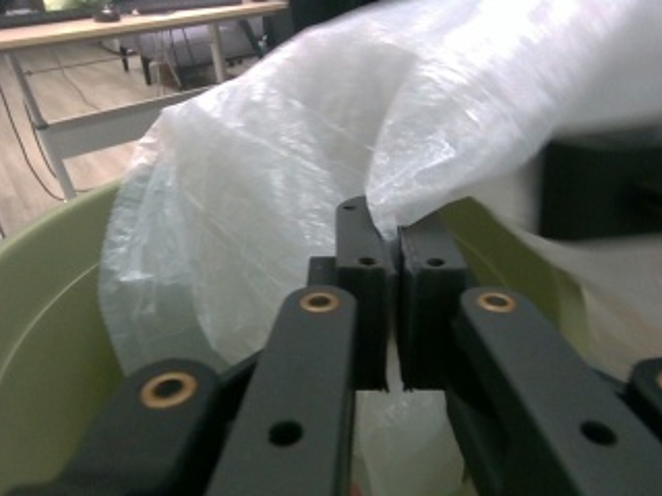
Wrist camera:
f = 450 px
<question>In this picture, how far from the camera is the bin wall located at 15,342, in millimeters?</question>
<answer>173 millimetres</answer>
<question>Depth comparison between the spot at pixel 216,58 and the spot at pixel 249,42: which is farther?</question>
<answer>the spot at pixel 249,42</answer>
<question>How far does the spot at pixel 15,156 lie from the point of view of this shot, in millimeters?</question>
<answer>2460 millimetres</answer>
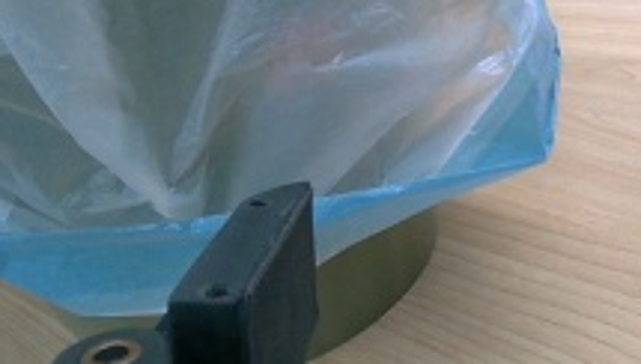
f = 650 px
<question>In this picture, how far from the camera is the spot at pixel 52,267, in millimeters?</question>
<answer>196 millimetres</answer>
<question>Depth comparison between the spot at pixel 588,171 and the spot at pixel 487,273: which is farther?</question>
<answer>the spot at pixel 588,171</answer>
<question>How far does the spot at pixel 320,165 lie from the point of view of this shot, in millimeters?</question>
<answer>179 millimetres</answer>
